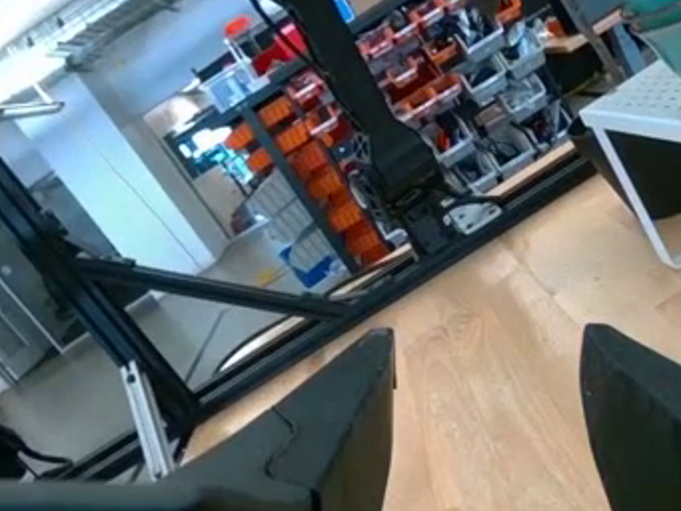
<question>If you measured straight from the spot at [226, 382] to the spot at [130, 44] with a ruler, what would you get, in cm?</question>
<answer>About 465.6 cm, straight-line.</answer>
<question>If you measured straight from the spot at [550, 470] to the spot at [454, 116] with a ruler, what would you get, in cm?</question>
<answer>About 225.5 cm, straight-line.</answer>
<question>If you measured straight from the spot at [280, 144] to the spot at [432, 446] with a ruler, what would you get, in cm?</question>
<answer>About 262.3 cm, straight-line.</answer>
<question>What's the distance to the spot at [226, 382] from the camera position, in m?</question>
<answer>0.831 m.</answer>
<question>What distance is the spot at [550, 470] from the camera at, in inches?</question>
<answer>Somewhere near 13.9 in.</answer>
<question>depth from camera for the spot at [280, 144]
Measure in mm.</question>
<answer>That's 2971 mm.</answer>
